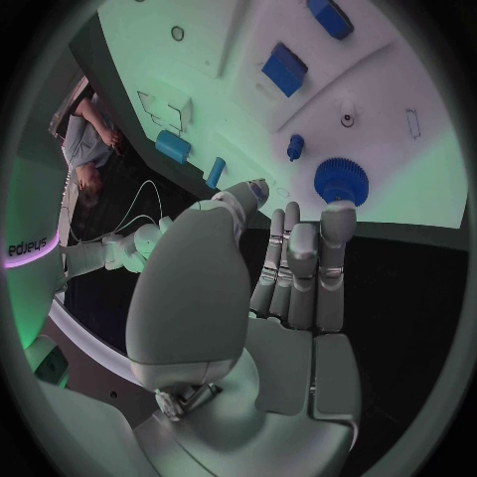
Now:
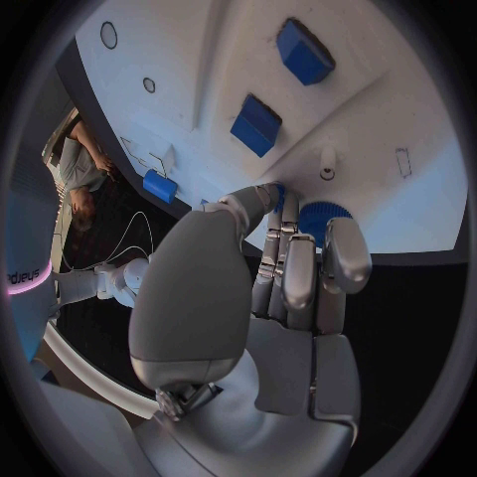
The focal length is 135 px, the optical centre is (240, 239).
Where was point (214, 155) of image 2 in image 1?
[235, 106]
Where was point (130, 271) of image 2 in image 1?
[140, 236]
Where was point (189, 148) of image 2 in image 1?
[209, 100]
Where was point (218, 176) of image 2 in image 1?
[236, 130]
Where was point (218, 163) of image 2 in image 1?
[238, 115]
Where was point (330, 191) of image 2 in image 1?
[347, 146]
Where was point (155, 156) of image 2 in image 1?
[174, 107]
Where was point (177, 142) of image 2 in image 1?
[197, 94]
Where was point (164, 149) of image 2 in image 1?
[182, 102]
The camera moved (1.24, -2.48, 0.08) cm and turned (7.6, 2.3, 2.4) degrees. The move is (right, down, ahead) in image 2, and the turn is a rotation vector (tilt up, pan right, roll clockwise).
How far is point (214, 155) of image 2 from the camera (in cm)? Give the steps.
Same point in image 1: (235, 106)
Lens distortion: too large to triangulate
Depth by eye ≈ 12.1 cm
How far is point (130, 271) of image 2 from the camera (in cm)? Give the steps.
Same point in image 1: (140, 236)
Lens distortion: too large to triangulate
Depth by eye ≈ 26.4 cm
